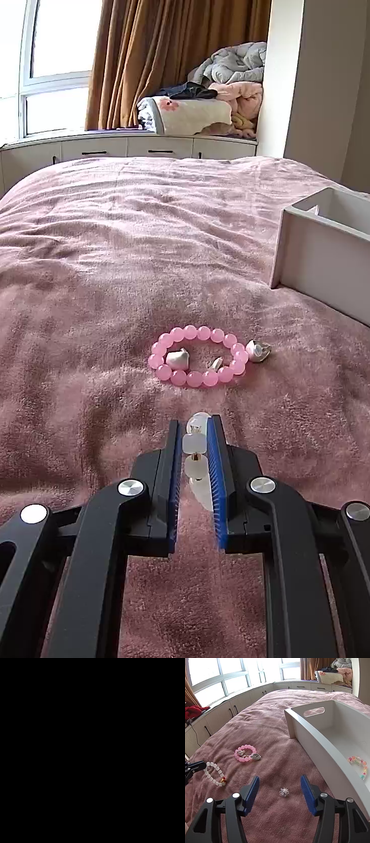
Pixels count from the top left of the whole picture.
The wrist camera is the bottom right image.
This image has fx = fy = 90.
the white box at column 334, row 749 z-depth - 10.3 centimetres.
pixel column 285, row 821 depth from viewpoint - 13.3 centimetres.
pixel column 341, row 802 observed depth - 6.3 centimetres.
